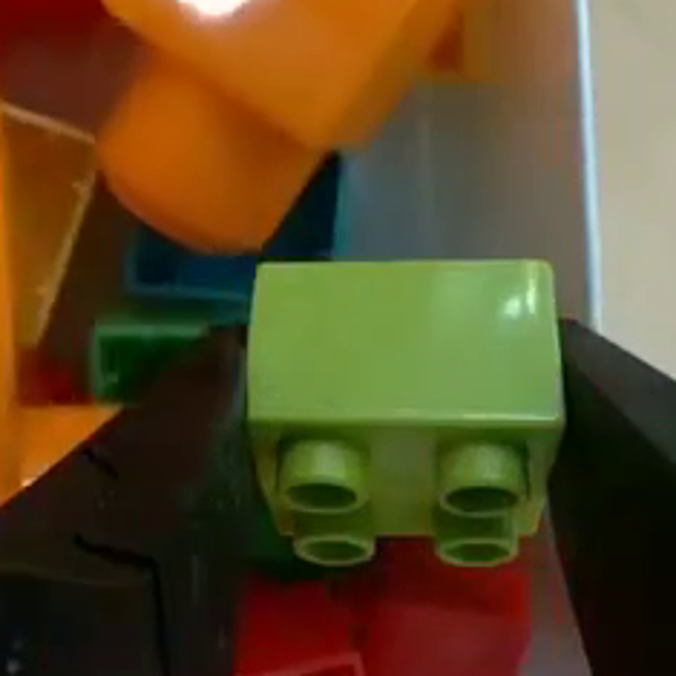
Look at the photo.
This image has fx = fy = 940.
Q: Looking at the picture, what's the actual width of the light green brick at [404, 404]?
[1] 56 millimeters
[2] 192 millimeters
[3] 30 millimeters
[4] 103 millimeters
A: 3
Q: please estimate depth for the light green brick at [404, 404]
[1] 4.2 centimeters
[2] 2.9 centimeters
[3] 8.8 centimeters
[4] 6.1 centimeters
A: 3
